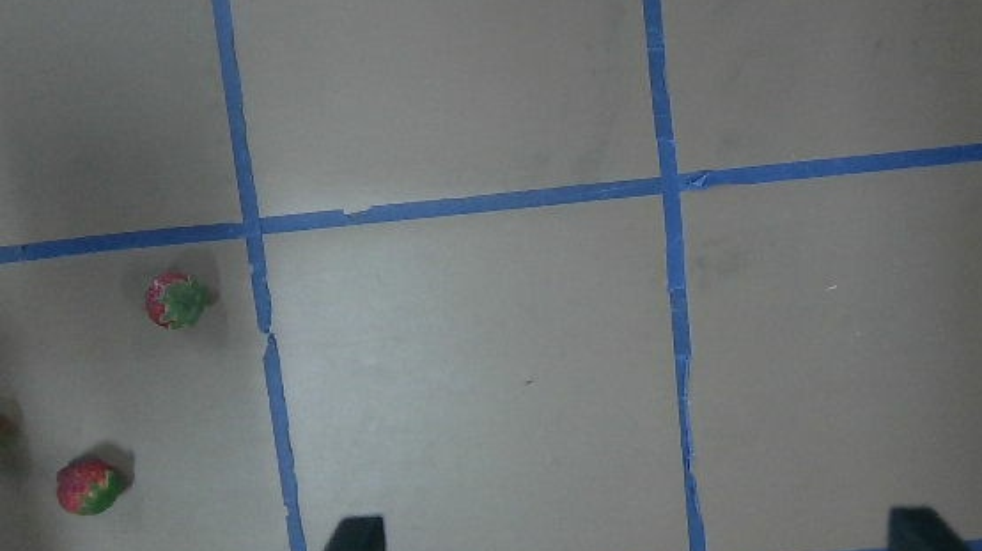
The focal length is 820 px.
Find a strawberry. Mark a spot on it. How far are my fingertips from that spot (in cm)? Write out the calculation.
Where the fingertips would meet: at (632, 531), depth ≈ 16.0 cm
Strawberry: at (174, 298), depth ≈ 45.9 cm
Ahead = object depth - fingertip depth = 45.9 - 16.0 = 29.9 cm
Right of the fingertips ≈ -23.3 cm
Down from the fingertips ≈ -2.2 cm
Straight-line distance = √(ahead² + right² + down²) = √(29.9² + (-23.3)² + (-2.2)²) = 38.0 cm
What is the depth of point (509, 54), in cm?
46.7
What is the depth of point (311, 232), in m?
0.481
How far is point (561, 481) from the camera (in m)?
0.497
